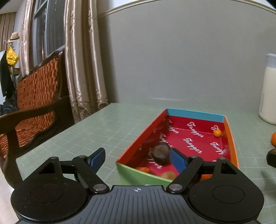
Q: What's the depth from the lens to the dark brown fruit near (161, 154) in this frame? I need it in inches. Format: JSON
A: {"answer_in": 9}
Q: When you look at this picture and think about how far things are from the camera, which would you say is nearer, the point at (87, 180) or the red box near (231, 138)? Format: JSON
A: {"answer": "point at (87, 180)"}
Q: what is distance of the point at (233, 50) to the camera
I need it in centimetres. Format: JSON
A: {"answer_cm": 39}
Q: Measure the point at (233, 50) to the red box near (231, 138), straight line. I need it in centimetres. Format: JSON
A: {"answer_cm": 45}
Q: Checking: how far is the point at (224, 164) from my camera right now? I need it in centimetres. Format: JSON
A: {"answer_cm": 8}
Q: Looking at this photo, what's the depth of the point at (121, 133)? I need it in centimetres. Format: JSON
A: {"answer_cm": 37}
